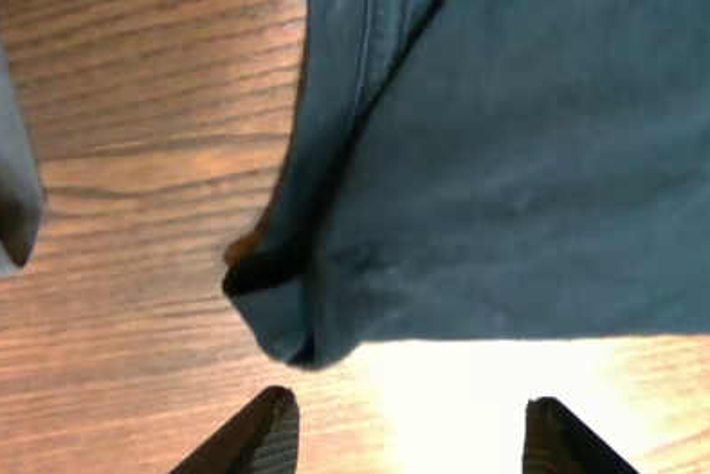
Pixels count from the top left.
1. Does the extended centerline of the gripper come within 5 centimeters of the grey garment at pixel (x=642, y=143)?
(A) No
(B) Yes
A
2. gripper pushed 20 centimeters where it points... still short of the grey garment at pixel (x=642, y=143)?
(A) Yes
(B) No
B
